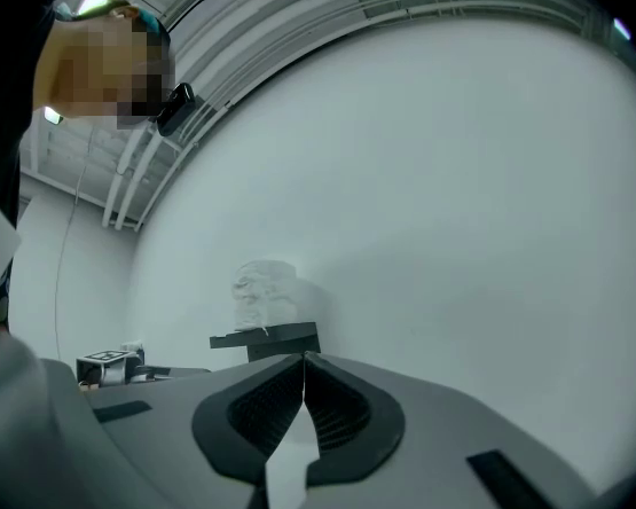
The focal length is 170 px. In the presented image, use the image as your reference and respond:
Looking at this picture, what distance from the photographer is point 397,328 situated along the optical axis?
21.7cm

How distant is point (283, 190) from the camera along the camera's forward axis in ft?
1.336

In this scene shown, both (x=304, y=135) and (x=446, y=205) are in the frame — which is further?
(x=304, y=135)

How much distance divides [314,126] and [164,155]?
160.7 cm

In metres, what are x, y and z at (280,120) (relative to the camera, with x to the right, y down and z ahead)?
(-0.132, -0.500, 0.554)

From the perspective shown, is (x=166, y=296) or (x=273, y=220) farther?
(x=166, y=296)

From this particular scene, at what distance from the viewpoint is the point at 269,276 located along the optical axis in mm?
237

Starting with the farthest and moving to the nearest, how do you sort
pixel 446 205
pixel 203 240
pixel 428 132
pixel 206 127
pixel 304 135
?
pixel 206 127 > pixel 203 240 > pixel 304 135 > pixel 428 132 > pixel 446 205

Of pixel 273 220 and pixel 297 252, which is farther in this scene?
pixel 273 220

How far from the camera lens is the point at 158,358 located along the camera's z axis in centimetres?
50.7

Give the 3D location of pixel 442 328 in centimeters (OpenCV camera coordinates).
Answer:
(16.5, 9.3, 19.0)

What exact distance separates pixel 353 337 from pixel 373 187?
0.835 feet

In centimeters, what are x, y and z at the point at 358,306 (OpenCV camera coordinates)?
(6.1, 7.8, 25.0)

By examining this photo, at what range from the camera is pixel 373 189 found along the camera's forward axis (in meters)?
0.297

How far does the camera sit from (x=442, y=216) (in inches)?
9.12

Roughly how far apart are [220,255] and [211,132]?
1184 mm

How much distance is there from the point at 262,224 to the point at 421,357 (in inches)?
15.86

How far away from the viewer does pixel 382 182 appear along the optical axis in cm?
29.3

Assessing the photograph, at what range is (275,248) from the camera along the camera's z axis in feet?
1.186

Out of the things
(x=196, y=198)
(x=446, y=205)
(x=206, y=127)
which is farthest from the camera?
(x=206, y=127)

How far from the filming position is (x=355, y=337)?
0.779ft

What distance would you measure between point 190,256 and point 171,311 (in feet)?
0.797

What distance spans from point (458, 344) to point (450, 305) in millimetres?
52
